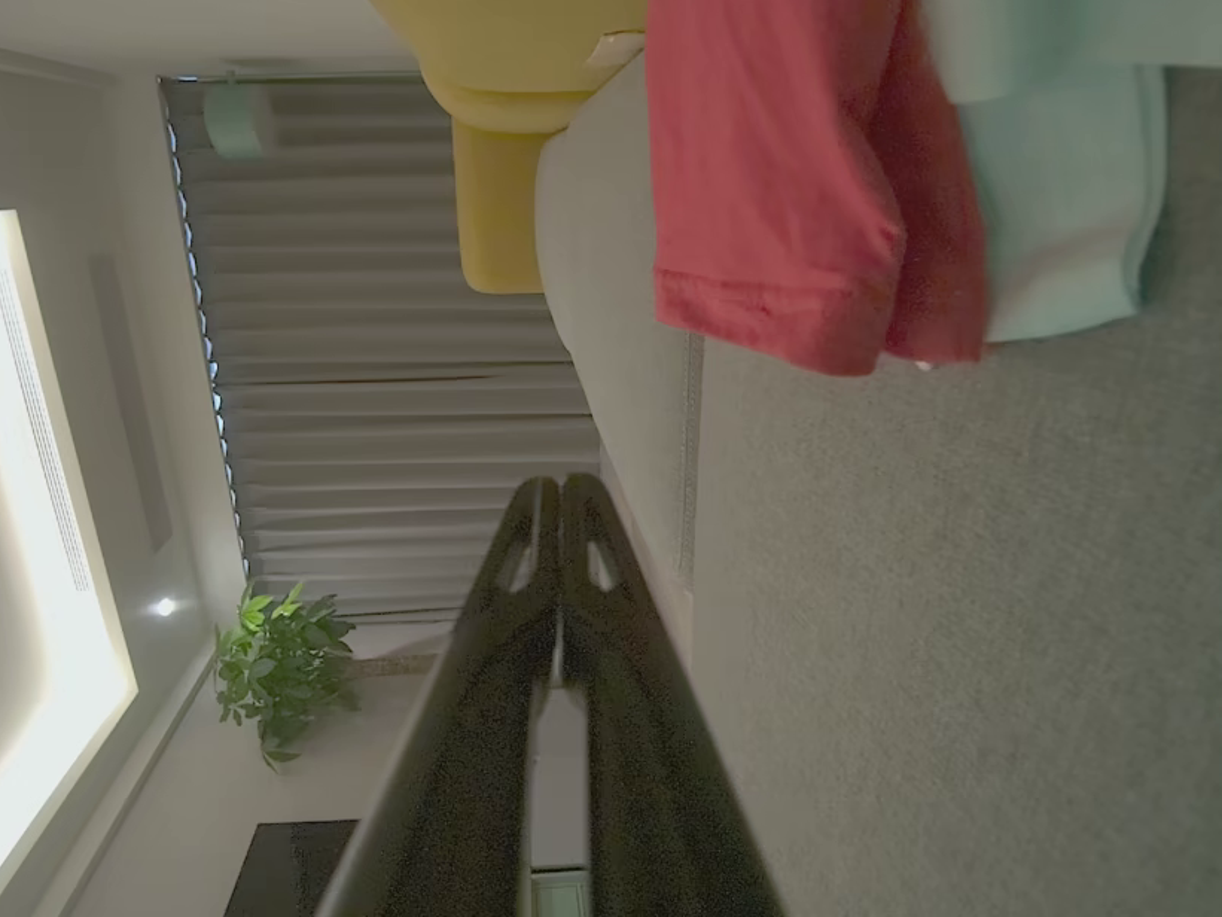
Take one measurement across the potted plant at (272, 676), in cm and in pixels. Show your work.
Actual size ~ 63.0 cm
Edges: (216, 680), (350, 672)
Size in pixels = sqrt((350 - 216)**2 + (680 - 672)**2) = 134 px
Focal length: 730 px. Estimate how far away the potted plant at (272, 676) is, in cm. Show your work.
Distance from the camera = focal length * actual size / size in pixels = 730 * 63.0 / 134 = 343.2 cm
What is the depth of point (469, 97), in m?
1.618
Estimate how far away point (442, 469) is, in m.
4.190
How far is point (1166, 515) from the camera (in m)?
0.129
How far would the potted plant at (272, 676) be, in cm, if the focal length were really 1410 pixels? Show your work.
Distance from the camera = focal length * actual size / size in pixels = 1410 * 63.0 / 134 = 662.9 cm
